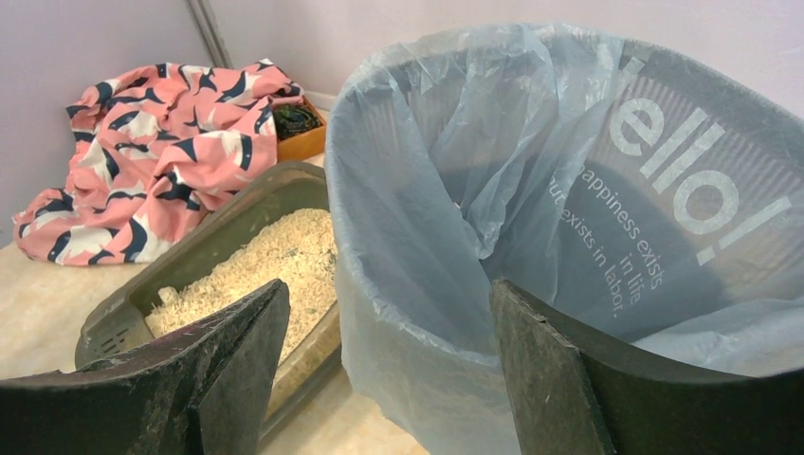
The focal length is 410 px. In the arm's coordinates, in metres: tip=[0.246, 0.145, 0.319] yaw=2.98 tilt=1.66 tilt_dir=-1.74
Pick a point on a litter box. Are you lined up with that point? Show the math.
Litter box: at (123, 313)
Going straight down, the gripper lands at: (393, 304)
Offset right in the picture ≈ -0.318 m
Offset up in the picture ≈ 0.160 m (measured parallel to the ground, though from here the point appears below the landing spot)
Picture right, in the arm's axes = (cos(yaw), sin(yaw)) = (cos(2.98), sin(2.98)) = (-0.987, 0.161)
Picture up, in the arm's axes = (-sin(yaw), cos(yaw)) = (-0.161, -0.987)
Move = offset right × picture right + offset up × picture up = -0.318 × (-0.987, 0.161) + 0.160 × (-0.161, -0.987) = (0.288, -0.209) m
New position = tip + move = (0.246, 0.145) + (0.288, -0.209) = (0.534, -0.064) m
Length of the move = √(0.288² + (-0.209)²) = 0.356 m
Lined up (within 0.02 m)? 0.356 ≥ 0.02, so no
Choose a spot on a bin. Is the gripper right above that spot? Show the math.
Bin: at (569, 190)
Going straight down, the gripper lands at: (393, 304)
Offset right in the picture ≈ 0.132 m
Offset up in the picture ≈ 0.164 m
Picture right, in the arm's axes = (cos(yaw), sin(yaw)) = (cos(2.98), sin(2.98)) = (-0.987, 0.161)
Picture up, in the arm's axes = (-sin(yaw), cos(yaw)) = (-0.161, -0.987)
Move = offset right × picture right + offset up × picture up = 0.132 × (-0.987, 0.161) + 0.164 × (-0.161, -0.987) = (-0.157, -0.141) m
New position = tip + move = (0.246, 0.145) + (-0.157, -0.141) = (0.089, 0.004) m
Length of the move = √((-0.157)² + (-0.141)²) = 0.211 m
Lined up (within 0.02 m)? 0.211 ≥ 0.02, so no
